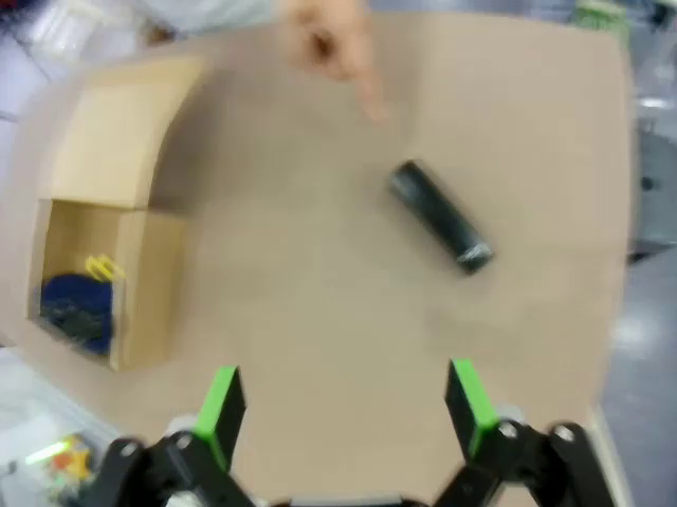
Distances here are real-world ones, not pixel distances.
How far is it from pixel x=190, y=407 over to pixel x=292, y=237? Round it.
The actual distance between pixel x=190, y=407 and pixel x=292, y=237 is close to 25 centimeters.
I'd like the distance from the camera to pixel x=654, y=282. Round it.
From the viewpoint of this photo, pixel x=654, y=282 is 97 centimeters away.
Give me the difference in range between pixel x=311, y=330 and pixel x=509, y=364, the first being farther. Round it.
Along the optical axis, pixel x=311, y=330 lies beyond pixel x=509, y=364 by 6 centimeters.
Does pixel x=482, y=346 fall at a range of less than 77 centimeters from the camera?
yep
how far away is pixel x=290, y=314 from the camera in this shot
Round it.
In this image, the depth of pixel x=290, y=314 is roughly 40 centimeters.
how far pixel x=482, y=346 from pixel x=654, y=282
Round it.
The direct distance between pixel x=482, y=346 and pixel x=654, y=282 works out to 111 centimeters.
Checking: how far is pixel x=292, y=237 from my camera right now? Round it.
The estimated depth of pixel x=292, y=237 from the camera is 40 centimeters.
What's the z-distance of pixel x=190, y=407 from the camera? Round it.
Relative to the camera, pixel x=190, y=407 sits at a depth of 43 centimeters.
